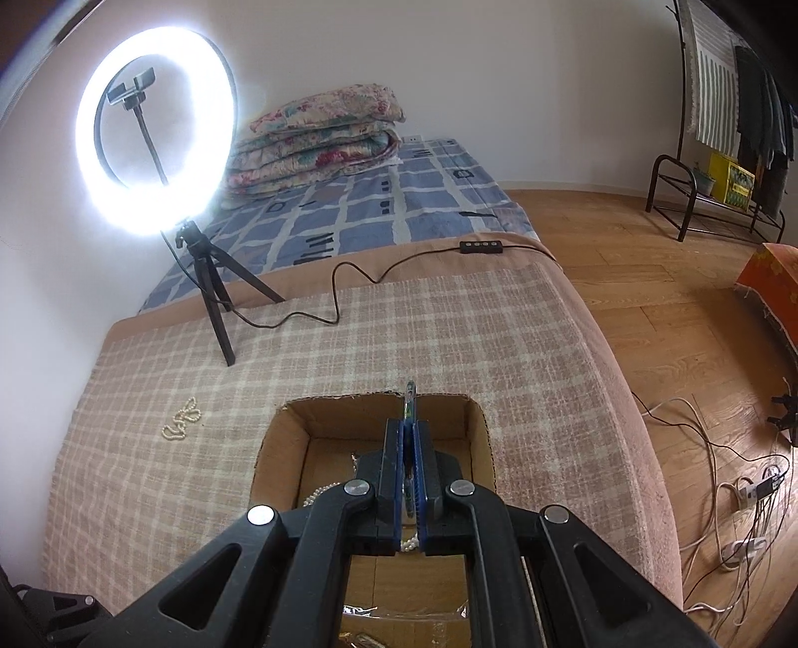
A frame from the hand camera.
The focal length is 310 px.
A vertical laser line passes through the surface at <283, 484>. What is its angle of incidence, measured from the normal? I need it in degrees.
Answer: 82°
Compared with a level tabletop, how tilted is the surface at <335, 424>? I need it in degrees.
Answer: 81°
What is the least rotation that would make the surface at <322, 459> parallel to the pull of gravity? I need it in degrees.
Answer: 89°
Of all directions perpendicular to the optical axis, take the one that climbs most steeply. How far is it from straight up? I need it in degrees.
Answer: 43°
